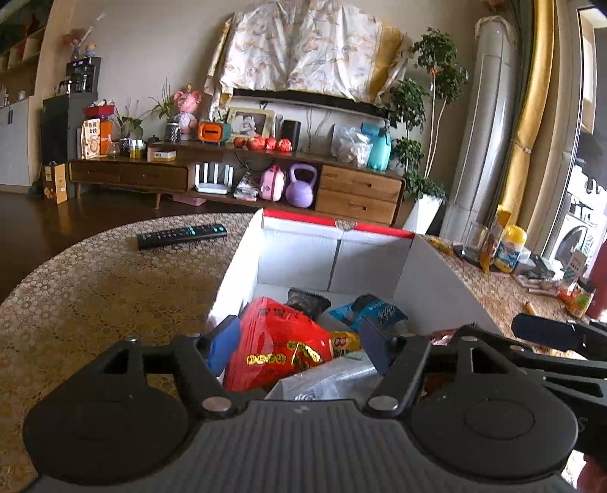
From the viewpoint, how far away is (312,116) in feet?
5.873

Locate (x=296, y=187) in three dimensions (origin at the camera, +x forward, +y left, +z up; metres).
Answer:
(1.681, 0.028, 0.393)

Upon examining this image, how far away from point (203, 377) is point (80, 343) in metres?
0.260

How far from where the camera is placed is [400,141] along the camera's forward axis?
165.4 centimetres

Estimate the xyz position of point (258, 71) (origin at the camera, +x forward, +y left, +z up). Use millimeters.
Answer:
(1585, 278, 1191)

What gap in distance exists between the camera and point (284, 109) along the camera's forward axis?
1765mm

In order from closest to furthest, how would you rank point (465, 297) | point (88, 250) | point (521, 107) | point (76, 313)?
point (465, 297), point (76, 313), point (88, 250), point (521, 107)

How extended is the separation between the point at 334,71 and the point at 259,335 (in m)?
1.762

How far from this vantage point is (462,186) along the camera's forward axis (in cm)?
157.5

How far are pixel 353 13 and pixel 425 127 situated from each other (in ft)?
2.954

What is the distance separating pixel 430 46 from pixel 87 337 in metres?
1.935

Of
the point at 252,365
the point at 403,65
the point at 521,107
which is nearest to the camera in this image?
the point at 252,365

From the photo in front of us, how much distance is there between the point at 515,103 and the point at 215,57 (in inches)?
76.32

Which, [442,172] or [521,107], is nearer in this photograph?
[521,107]

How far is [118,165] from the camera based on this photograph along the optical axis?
163.5cm

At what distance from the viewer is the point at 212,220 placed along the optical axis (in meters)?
0.554

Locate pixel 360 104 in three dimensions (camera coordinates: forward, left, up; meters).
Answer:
(1.636, -0.387, 0.964)

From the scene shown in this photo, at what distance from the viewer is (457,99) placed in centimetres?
147.1

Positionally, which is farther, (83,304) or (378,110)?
(378,110)

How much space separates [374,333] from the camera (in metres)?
0.120

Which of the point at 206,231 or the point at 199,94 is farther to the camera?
the point at 199,94

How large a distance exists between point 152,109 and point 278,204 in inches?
48.29

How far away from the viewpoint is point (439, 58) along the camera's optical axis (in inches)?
50.00
